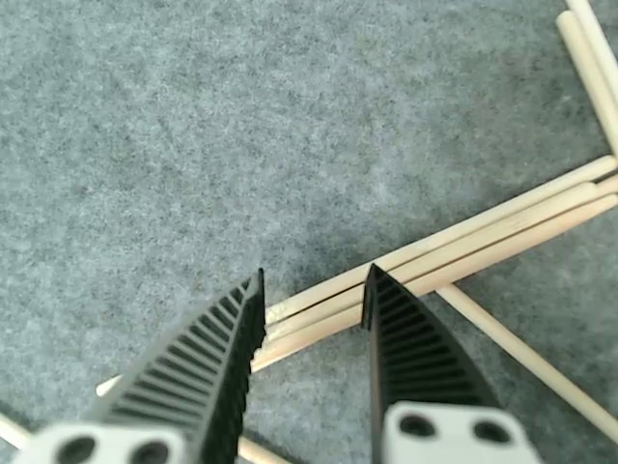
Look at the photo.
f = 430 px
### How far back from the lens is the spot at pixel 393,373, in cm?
9.3 cm.

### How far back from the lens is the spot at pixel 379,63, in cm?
16.0 cm.

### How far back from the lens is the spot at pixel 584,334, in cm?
14.7 cm.

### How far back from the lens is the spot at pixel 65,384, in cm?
15.9 cm.

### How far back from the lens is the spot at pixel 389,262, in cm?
14.9 cm.

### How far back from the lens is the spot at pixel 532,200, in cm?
14.7 cm.

